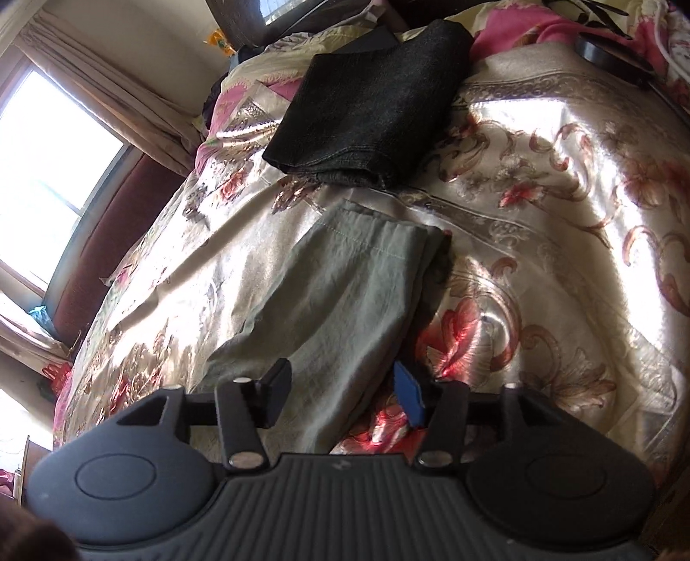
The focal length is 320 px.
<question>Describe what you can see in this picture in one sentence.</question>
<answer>A folded grey-green cloth and a folded black garment lie on a shiny floral cover, with my black gripper in the foreground and a bright window with curtains off to the left.</answer>
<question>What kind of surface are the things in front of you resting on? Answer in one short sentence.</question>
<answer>They are resting on a shiny, pale bedspread with a red floral pattern.</answer>
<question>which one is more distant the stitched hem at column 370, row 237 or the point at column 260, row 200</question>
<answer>the point at column 260, row 200</answer>
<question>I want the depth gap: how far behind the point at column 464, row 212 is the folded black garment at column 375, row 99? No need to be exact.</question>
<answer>0.10 meters</answer>
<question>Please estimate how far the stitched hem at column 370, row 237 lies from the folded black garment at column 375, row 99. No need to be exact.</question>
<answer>0.19 meters</answer>
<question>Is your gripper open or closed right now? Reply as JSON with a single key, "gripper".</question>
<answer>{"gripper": "open"}</answer>
